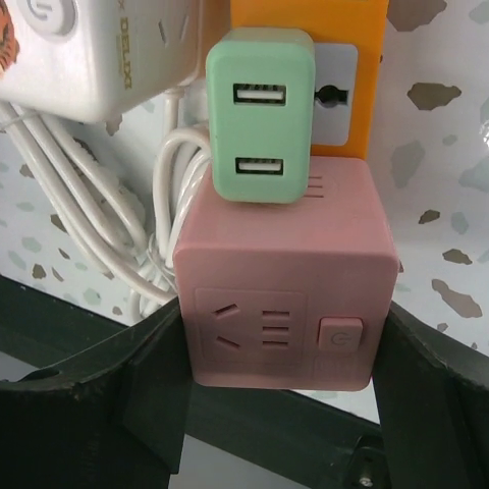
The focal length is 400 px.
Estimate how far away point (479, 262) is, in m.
0.188
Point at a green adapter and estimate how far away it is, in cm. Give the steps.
Location: (262, 66)
Endpoints: (209, 115), (312, 115)
Size in the image = 312 − 209 = 103 px
True size ≈ 2.5 cm
Distance = focal length × true size ÷ size in the image = 400 × 2.5 ÷ 103 = 9.7 cm
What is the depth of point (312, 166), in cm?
13.4
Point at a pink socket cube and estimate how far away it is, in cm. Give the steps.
Location: (286, 285)
Endpoints: (175, 269), (396, 275)
Size in the image = √((396 − 175)² + (275 − 269)²) = 221 px
True size ≈ 5.7 cm
Distance = focal length × true size ÷ size in the image = 400 × 5.7 ÷ 221 = 10.3 cm
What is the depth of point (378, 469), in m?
0.288
